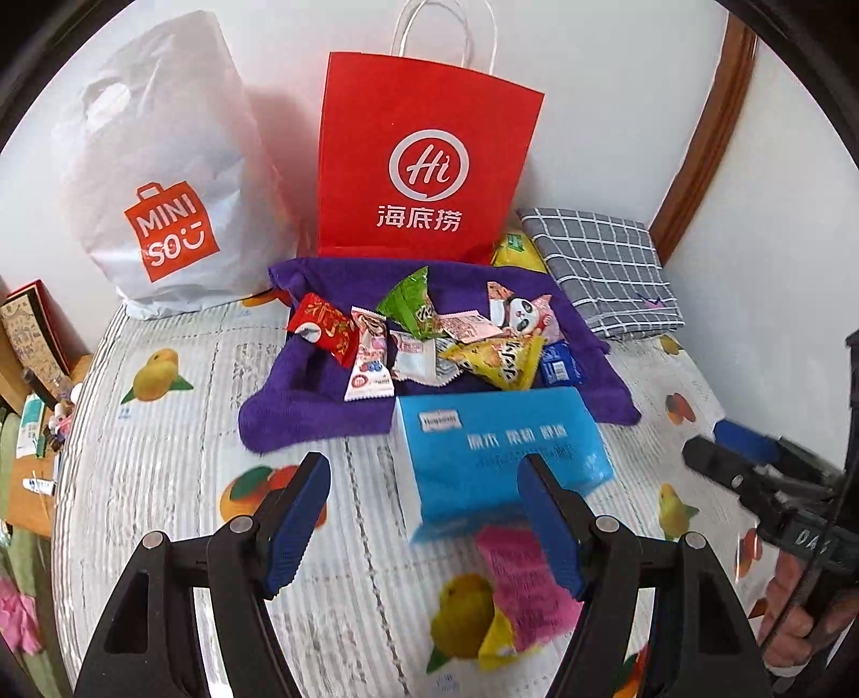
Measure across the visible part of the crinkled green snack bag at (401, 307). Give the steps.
Actual size ≈ 5.4 cm
Endpoints: (379, 312), (431, 302)
Apparent size = √((431 - 379)² + (312 - 302)²) = 53 px
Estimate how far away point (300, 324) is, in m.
0.27
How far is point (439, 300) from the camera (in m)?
0.39
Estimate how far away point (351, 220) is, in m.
0.33
